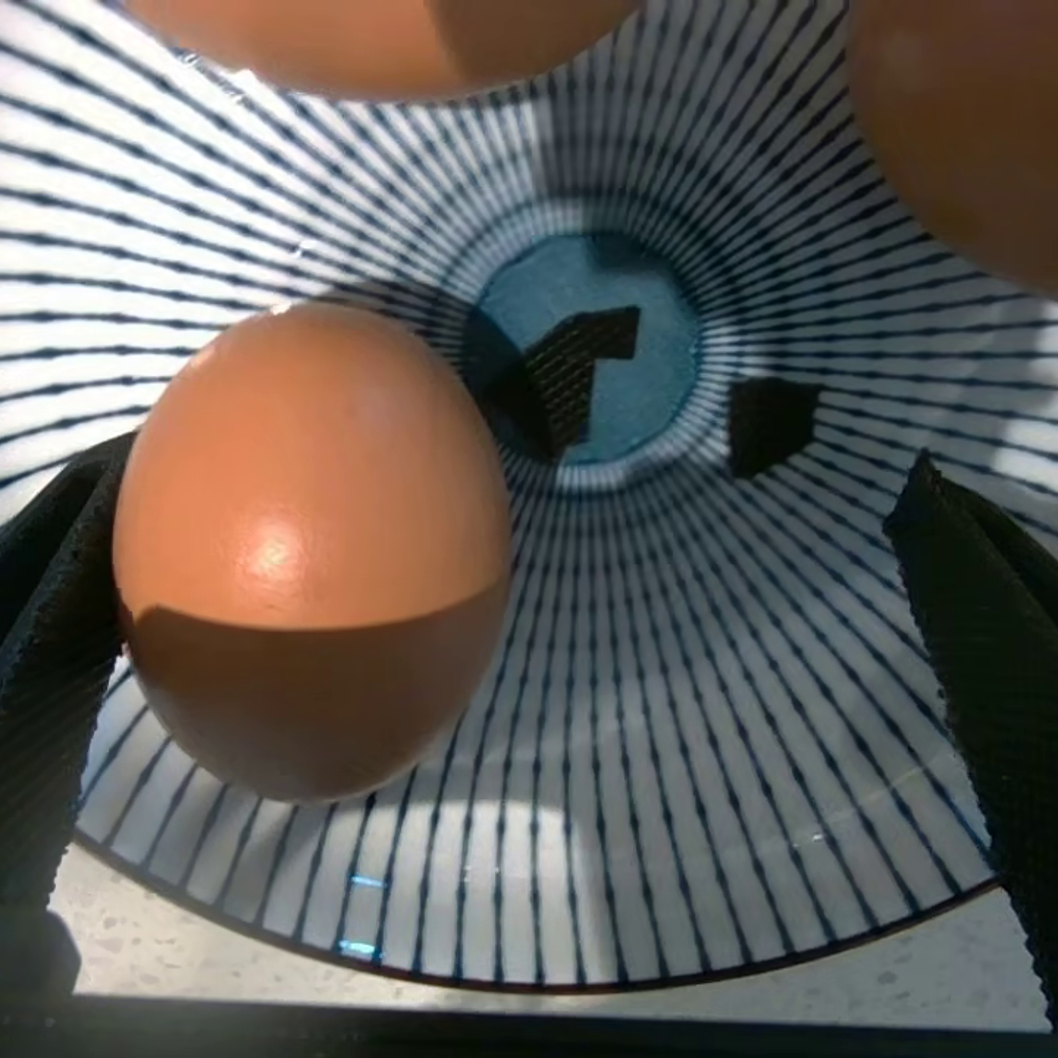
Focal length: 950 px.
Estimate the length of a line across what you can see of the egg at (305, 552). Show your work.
Actual size ≈ 4.0 cm
Endpoints: (113, 552), (509, 552)
Apparent size = 509 - 113 = 396 px
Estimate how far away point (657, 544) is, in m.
0.139
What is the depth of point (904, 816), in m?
0.139
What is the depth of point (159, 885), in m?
0.131
